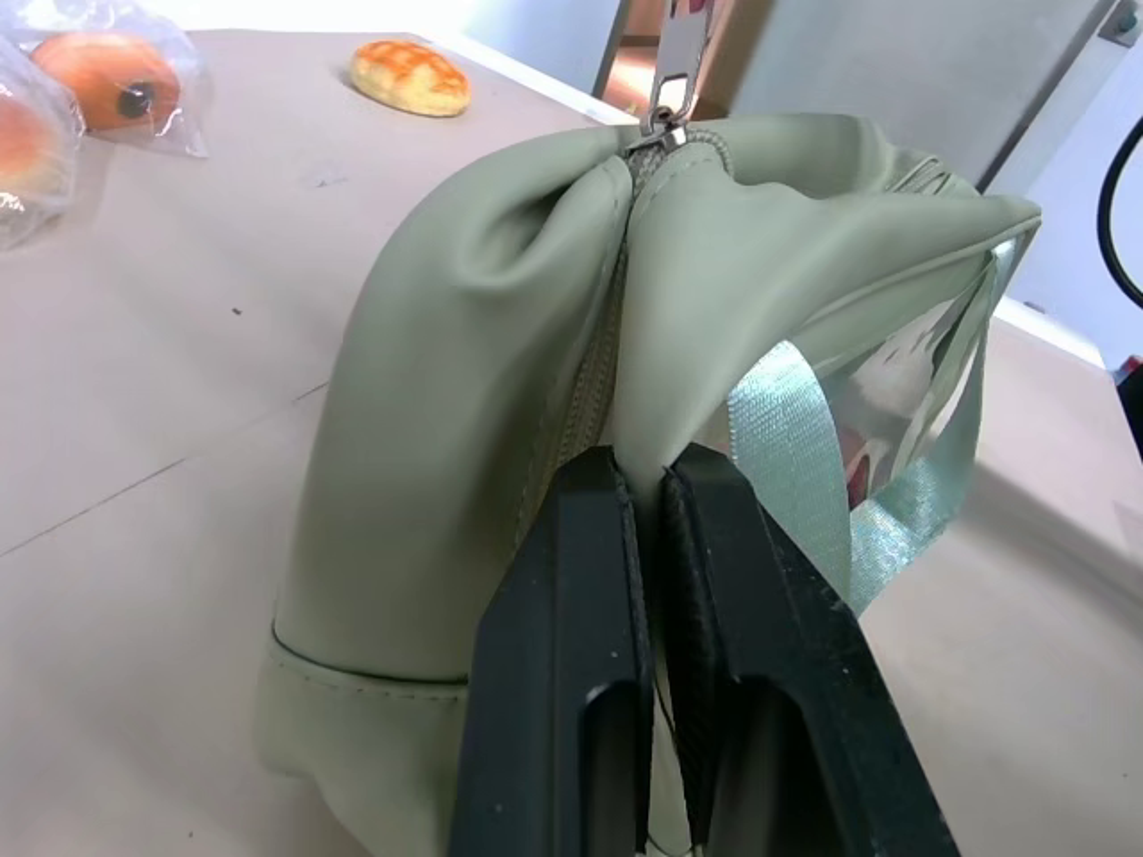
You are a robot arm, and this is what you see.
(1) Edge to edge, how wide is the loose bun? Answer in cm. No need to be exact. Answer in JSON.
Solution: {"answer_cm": 10}
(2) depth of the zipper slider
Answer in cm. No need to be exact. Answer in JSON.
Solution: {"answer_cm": 12}
